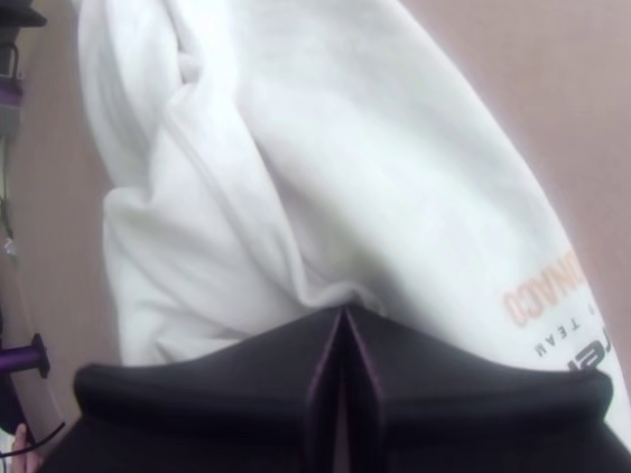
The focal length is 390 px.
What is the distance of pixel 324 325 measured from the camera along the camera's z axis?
0.08 m

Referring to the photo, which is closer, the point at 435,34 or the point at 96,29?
the point at 435,34

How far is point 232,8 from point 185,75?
0.111 feet

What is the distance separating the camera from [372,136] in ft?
0.35

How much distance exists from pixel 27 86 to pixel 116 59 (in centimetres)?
40.8

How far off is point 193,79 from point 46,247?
0.991ft

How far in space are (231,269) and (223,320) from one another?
0.061 ft

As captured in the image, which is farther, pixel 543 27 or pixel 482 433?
pixel 543 27

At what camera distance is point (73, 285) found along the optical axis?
27.8 cm

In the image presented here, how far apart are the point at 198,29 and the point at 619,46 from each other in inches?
5.99

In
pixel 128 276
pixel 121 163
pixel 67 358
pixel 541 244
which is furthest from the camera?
pixel 67 358

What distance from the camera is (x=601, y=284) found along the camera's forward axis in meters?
0.09

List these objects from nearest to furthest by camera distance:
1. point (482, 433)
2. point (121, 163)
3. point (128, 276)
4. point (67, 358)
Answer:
point (482, 433)
point (128, 276)
point (121, 163)
point (67, 358)

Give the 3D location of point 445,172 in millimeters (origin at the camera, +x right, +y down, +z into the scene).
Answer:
(35, -17, 99)

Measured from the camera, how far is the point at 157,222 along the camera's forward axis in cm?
12.6

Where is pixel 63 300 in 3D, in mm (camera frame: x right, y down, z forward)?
(-234, 62, 298)

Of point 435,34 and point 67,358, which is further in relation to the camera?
point 67,358

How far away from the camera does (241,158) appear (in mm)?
121

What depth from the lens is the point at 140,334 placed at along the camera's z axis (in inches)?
5.41

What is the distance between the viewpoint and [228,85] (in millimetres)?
128

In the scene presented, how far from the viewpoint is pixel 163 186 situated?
0.406 feet

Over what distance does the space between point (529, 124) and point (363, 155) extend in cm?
5.2

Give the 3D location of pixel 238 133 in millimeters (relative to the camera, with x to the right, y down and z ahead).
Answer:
(-26, -34, 123)
